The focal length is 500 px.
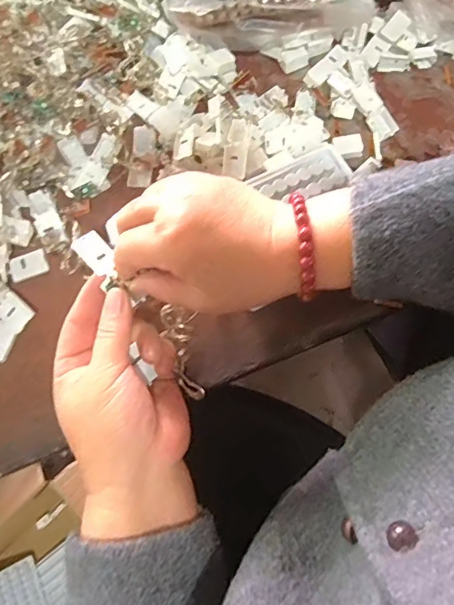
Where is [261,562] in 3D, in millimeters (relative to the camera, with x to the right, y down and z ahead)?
(20, 137, 292)

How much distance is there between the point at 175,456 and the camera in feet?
1.031

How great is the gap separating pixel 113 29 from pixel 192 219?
28.9 cm

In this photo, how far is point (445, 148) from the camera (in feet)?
1.406

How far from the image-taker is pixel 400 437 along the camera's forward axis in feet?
0.920

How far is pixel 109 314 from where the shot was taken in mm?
314

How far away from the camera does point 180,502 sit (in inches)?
12.29

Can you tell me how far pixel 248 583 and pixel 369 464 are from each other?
0.088 meters

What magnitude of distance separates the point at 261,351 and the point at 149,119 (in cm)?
22.1

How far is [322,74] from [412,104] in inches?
3.67

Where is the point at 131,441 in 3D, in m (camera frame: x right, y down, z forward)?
(-0.052, 0.075, 0.296)

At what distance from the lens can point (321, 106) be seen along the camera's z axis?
1.410ft

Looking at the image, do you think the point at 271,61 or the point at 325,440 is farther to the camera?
the point at 325,440

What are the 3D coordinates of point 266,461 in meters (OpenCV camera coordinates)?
(0.047, 0.175, 0.594)

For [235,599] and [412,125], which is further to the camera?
[412,125]

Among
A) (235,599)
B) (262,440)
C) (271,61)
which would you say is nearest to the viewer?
(235,599)

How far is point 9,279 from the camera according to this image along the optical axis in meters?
0.395

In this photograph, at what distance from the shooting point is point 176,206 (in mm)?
262

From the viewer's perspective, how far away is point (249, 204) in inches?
11.09

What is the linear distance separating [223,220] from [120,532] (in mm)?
177

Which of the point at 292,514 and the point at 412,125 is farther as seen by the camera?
the point at 412,125

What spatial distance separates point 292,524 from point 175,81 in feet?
1.165

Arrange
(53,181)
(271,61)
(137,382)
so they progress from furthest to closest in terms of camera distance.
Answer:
(271,61) → (53,181) → (137,382)
